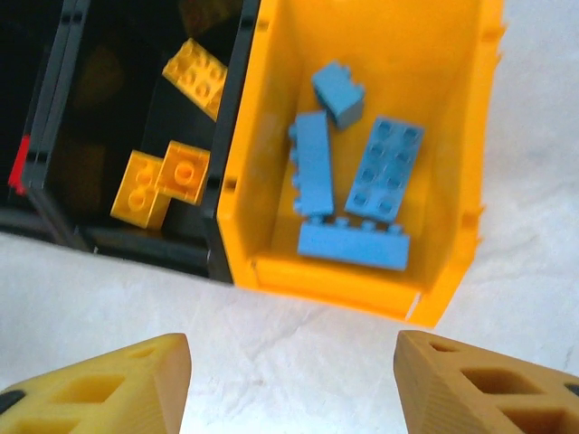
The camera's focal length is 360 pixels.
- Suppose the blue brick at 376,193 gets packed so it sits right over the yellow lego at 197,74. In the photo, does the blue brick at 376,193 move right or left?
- left
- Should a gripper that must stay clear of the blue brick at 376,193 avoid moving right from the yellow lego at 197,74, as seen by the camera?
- yes
